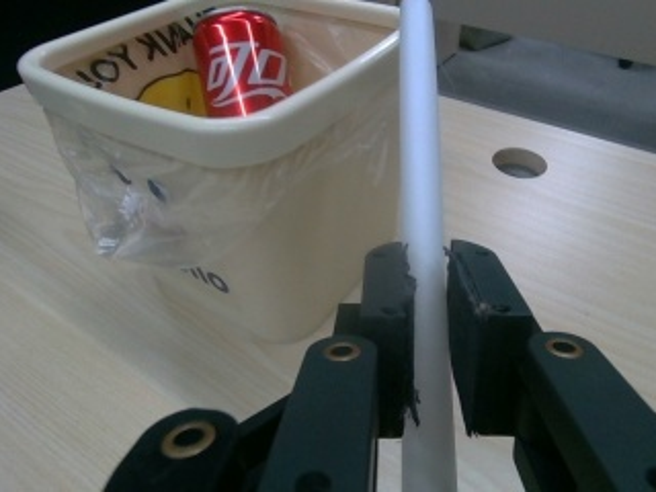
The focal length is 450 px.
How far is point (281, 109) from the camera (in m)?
0.169
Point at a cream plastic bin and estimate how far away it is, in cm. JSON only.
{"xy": [249, 201], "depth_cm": 18.2}
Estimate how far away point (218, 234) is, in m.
0.194
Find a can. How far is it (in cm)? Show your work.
Pixel: (242, 60)
Opposite edges: (200, 68), (284, 52)
Span in pixels = sqrt((284 - 200)**2 + (68 - 52)**2) = 86 px
Physical span ~ 5.2 cm
Distance = focal length * physical span / span in pixels = 450 * 5.2 / 86 = 27.2 cm
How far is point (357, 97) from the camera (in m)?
0.202
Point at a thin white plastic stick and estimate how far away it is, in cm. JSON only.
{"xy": [429, 439], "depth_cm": 8.3}
